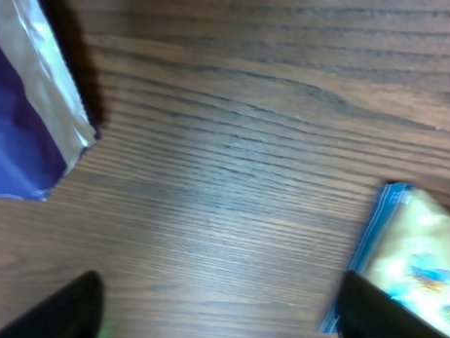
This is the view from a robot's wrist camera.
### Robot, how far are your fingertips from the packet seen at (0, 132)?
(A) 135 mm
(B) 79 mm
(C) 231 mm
B

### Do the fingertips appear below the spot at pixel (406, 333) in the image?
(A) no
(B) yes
A

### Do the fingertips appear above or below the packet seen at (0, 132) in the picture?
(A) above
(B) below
B

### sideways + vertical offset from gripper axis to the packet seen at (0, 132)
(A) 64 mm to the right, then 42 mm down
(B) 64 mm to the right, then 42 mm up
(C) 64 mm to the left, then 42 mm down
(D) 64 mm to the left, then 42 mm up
D

